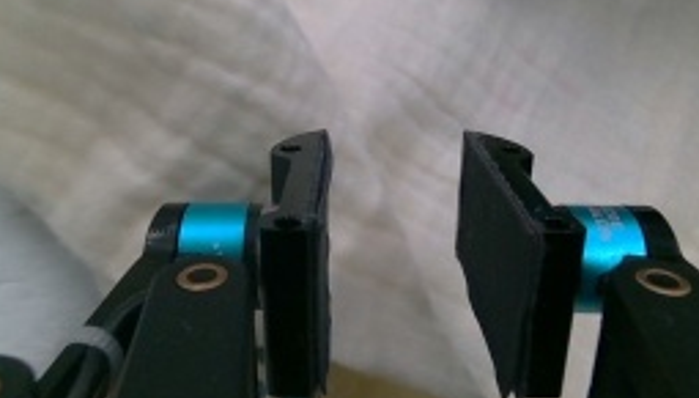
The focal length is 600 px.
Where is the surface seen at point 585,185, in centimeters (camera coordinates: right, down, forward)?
(6.0, -0.4, 15.4)

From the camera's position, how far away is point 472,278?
0.099 metres

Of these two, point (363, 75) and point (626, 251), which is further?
point (363, 75)

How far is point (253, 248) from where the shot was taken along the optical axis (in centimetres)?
7.8

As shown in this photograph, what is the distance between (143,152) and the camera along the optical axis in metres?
0.097

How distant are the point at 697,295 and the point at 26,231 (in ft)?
0.369

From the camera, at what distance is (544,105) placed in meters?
0.161

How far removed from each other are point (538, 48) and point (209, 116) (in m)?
0.109

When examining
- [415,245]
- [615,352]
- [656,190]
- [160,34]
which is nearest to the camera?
[615,352]

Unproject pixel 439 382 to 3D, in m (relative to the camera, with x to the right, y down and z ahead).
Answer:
(0.017, 0.035, 0.117)

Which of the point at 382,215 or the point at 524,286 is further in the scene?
the point at 382,215

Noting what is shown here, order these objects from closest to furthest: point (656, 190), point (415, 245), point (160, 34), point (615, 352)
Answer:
point (615, 352) → point (160, 34) → point (415, 245) → point (656, 190)

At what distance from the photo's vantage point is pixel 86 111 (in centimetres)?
9.6

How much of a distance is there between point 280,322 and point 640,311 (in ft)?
0.135

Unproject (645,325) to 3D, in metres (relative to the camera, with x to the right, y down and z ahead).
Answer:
(0.031, 0.013, 0.063)

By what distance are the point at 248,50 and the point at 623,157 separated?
4.38 inches

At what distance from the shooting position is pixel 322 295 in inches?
3.09

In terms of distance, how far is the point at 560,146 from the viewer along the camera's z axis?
0.157 metres

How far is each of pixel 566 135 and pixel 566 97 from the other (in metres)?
0.013

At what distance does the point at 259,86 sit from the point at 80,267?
4.5 cm

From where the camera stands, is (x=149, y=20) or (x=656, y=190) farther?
(x=656, y=190)

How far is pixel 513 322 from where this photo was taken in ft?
0.265

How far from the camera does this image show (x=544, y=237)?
0.073m
